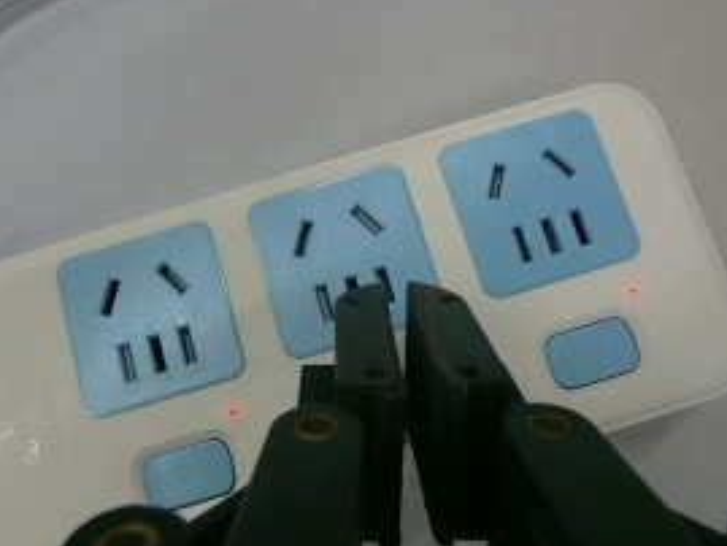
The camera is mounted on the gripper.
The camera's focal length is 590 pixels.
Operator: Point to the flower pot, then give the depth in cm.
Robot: not in the image
Operator: Can you see the strip? True or false?
Robot: true
Operator: Checking: how far is the surface at [128, 252] from my camera right now, in cm?
Robot: 12.2
Operator: Give an estimate of the distance between the surface at [404, 293] and the surface at [90, 436]. [cm]
Robot: 6.9
